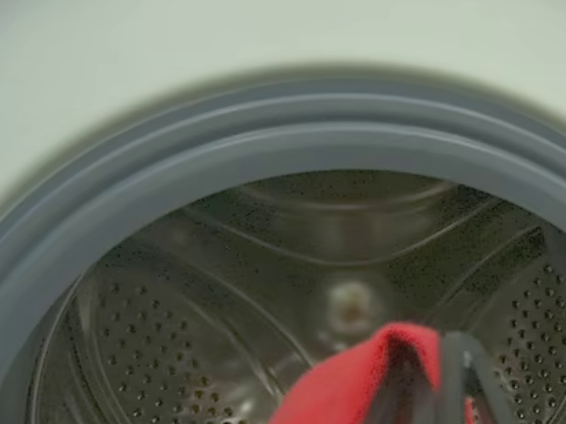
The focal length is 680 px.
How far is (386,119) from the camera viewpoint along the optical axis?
20.4 centimetres

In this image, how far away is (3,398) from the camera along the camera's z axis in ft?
0.784

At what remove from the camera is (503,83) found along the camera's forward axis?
20.1 cm

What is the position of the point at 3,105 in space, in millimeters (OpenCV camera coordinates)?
(-76, -30, 212)

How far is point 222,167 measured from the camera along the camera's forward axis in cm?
20.4

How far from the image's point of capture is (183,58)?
0.206 m

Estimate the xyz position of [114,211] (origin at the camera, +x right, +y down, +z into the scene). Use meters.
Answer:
(-0.047, 0.000, 0.212)

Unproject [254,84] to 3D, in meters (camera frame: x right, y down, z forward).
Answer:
(-0.007, -0.037, 0.207)

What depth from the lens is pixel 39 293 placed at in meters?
0.222

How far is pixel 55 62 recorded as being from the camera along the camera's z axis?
209 mm

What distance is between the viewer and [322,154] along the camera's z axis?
0.202 m

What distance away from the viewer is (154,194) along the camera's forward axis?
0.209 m
